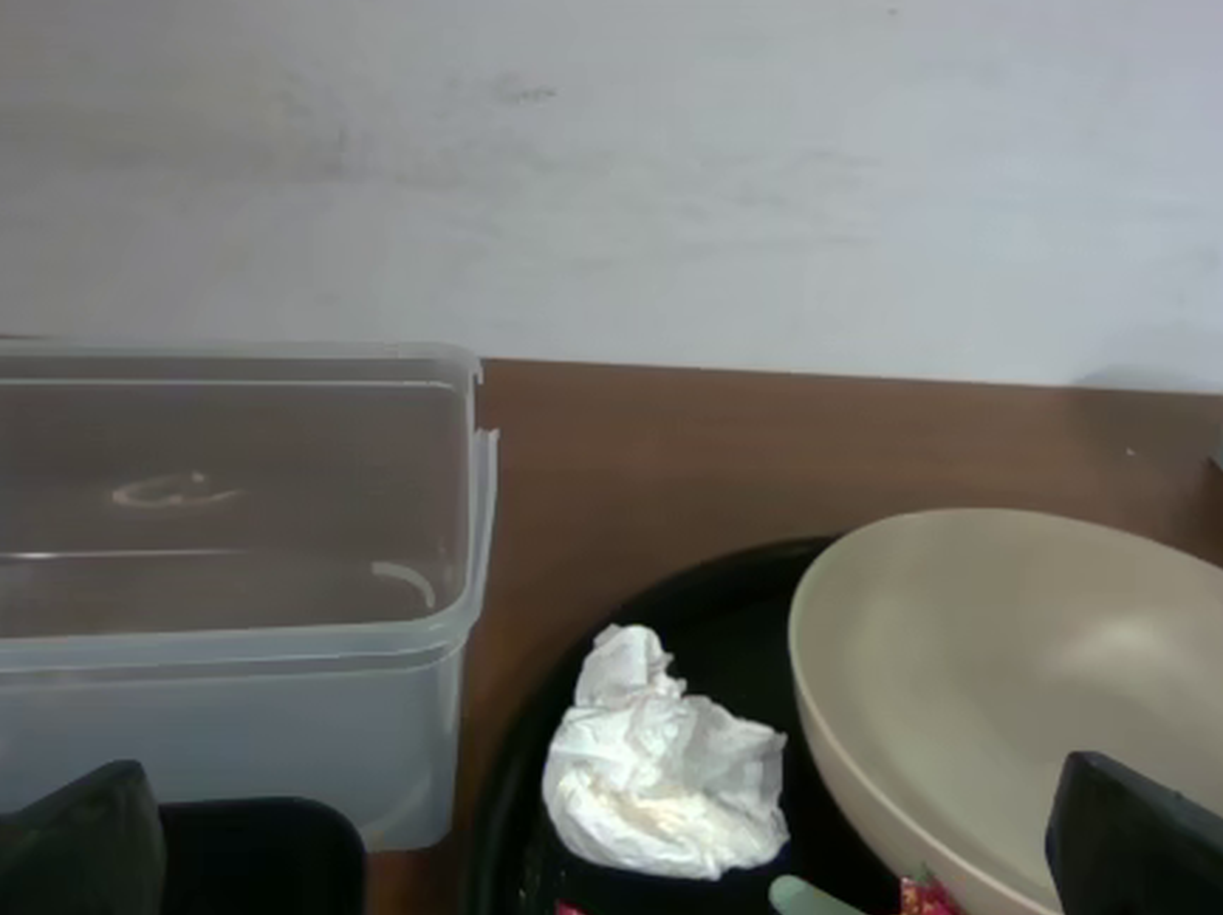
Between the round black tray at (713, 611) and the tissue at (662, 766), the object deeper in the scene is the round black tray.
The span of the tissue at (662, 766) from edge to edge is 7.6 centimetres.
